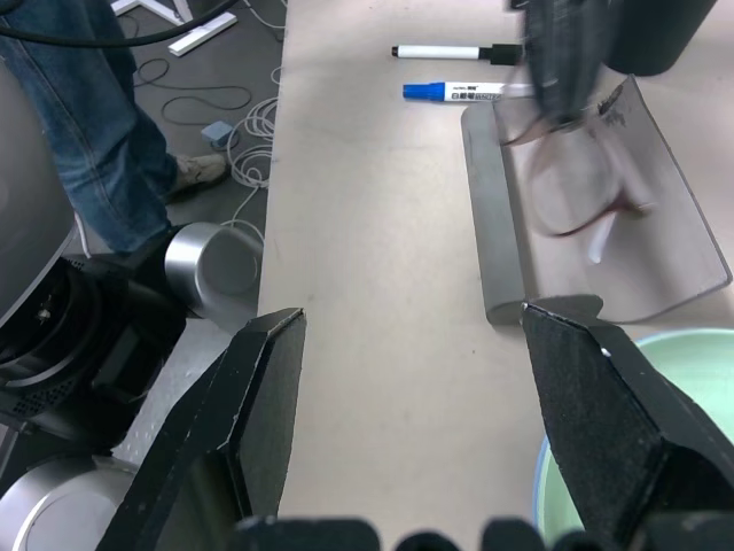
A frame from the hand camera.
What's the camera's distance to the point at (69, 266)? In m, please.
0.316 m.

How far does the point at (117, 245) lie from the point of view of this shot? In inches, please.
35.7 in.

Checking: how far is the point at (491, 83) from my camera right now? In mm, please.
331 mm.

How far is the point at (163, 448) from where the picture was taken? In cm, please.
6.0 cm.

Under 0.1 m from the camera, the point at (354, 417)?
No.

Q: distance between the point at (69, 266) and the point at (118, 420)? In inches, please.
5.0 in.

